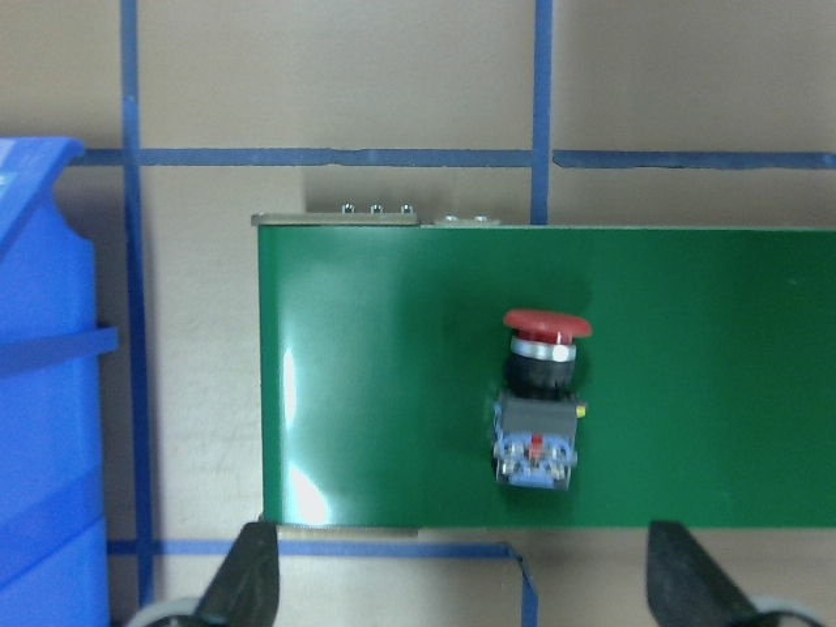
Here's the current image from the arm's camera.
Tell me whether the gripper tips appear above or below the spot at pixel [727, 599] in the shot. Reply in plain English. The gripper tips appear above the spot at pixel [727, 599] in the shot.
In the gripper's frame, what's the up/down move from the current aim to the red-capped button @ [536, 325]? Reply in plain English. On the wrist cam picture, the red-capped button @ [536, 325] is away from where the fingers aim, vertically, by 38 mm up.
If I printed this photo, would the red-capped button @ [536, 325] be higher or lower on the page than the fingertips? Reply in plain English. The red-capped button @ [536, 325] is higher in the photo.
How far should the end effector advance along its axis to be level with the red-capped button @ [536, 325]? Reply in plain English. In the gripper's forward direction, the gap from the tips to the red-capped button @ [536, 325] measures 131 mm.
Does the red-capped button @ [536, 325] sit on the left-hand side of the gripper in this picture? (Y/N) N
